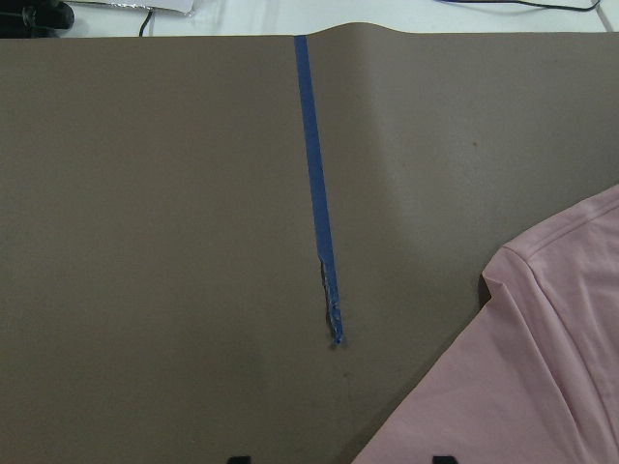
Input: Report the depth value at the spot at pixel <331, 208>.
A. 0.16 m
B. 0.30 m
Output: B.
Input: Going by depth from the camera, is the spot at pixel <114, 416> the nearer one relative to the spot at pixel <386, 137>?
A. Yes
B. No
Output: A.
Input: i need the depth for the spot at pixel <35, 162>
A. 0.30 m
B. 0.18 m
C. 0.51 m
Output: A.
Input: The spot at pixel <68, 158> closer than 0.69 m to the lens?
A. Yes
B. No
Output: A.
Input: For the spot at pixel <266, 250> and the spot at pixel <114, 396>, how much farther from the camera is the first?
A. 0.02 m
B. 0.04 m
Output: B.
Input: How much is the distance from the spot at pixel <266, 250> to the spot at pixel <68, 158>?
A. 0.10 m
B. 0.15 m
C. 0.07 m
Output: B.
